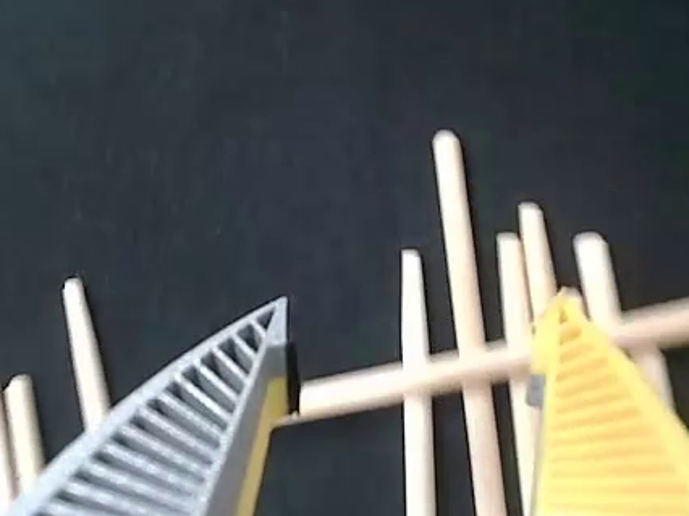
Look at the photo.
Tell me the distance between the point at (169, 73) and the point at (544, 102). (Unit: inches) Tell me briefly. Somewhere around 4.1 in.
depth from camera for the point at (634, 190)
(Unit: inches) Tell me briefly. 5.9 in or so.
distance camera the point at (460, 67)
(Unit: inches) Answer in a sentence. That's 6.7 in.
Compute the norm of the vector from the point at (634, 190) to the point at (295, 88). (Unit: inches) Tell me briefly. Approximately 3.4 in.
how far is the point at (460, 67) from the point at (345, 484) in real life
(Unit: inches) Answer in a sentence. It's about 3.8 in.
